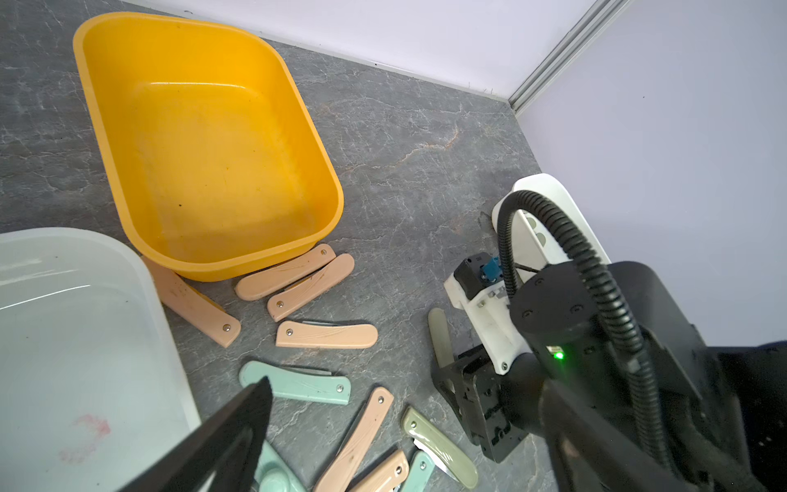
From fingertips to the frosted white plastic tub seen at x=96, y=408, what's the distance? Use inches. 9.4
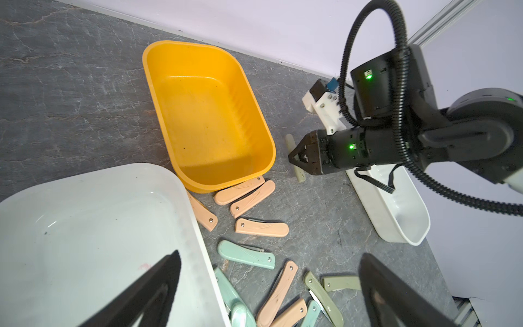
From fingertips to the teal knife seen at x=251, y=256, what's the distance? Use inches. 8.4
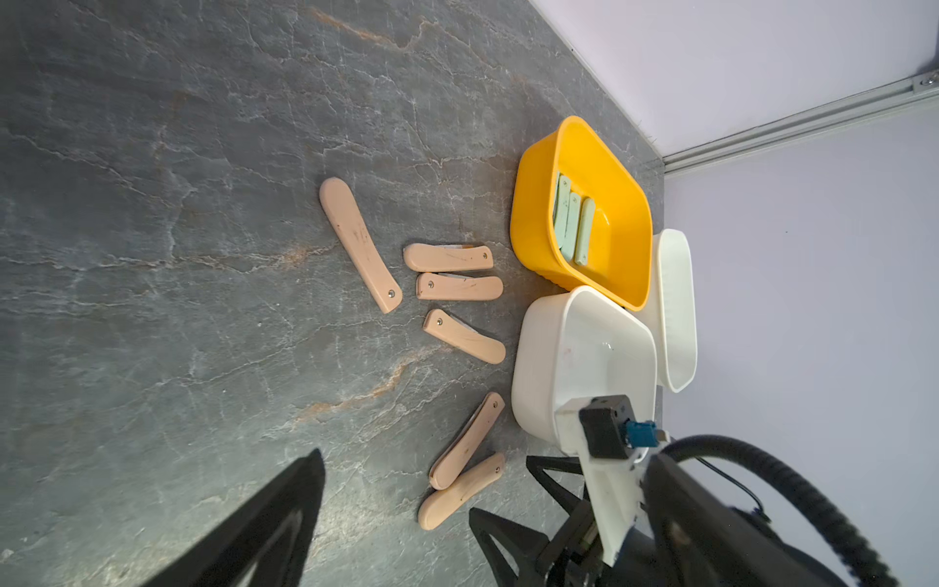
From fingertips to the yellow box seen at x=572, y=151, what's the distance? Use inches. 15.1
